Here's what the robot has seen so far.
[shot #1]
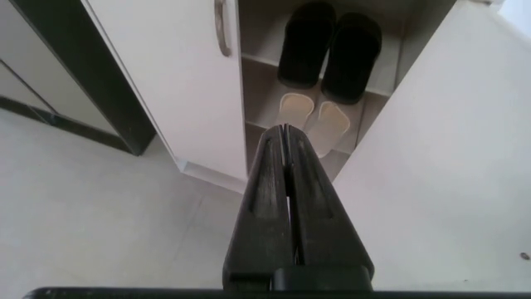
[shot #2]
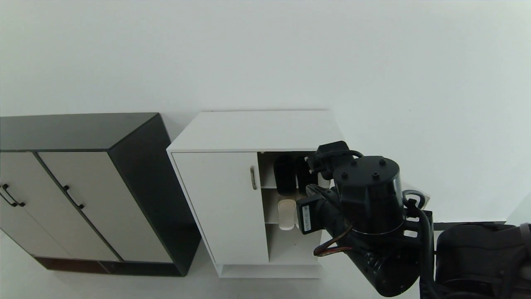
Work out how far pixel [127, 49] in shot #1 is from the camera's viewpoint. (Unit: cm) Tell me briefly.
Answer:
Looking through the camera, pixel [127, 49] in shot #1 is about 56.5 centimeters away.
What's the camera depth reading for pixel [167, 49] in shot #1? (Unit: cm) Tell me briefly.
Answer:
From the lens, pixel [167, 49] in shot #1 is about 53.1 centimeters away.
